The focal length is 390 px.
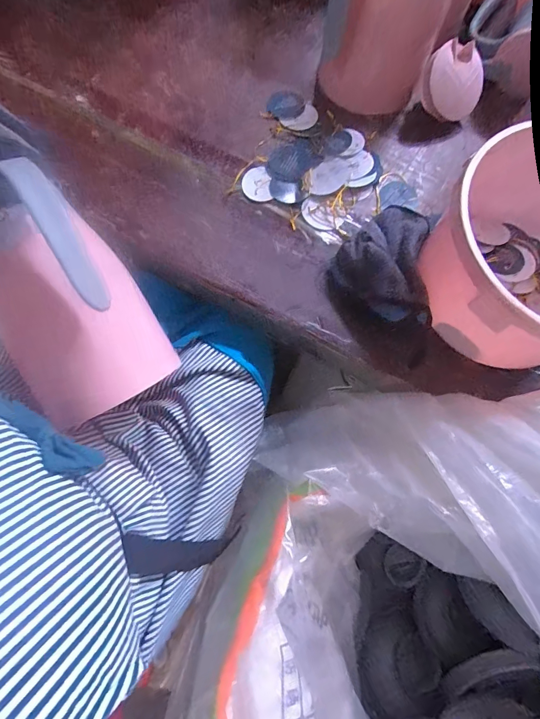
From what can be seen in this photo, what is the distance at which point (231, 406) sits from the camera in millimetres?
475

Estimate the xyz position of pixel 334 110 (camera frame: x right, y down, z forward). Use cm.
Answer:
(8.4, -32.6, 51.1)

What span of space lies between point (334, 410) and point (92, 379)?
260mm

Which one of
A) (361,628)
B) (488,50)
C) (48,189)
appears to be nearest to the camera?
(48,189)

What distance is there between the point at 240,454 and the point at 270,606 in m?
0.158

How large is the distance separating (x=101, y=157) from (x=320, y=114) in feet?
0.938

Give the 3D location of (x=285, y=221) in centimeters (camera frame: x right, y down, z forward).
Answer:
(1.8, -17.0, 47.8)

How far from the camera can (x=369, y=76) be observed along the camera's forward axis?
514 mm

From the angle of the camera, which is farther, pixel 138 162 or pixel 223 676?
pixel 138 162

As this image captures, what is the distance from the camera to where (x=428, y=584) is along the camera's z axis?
61.5 cm

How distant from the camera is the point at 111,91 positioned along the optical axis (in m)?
0.533

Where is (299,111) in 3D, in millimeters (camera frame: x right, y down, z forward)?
(40, -330, 520)

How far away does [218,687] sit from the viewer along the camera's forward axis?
36.7 centimetres

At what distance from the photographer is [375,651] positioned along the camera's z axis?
60.4 centimetres

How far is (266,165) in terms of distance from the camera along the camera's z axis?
0.500m

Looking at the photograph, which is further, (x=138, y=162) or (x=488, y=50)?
(x=488, y=50)

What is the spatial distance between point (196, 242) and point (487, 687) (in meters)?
0.683

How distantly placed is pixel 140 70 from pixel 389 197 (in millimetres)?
397

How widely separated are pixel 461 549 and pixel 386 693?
0.359 m

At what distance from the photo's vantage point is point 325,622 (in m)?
0.433

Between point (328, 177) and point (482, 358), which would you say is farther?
point (328, 177)

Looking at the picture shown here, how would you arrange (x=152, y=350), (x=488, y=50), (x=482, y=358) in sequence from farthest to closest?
(x=488, y=50)
(x=482, y=358)
(x=152, y=350)

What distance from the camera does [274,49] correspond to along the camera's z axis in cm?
57.7
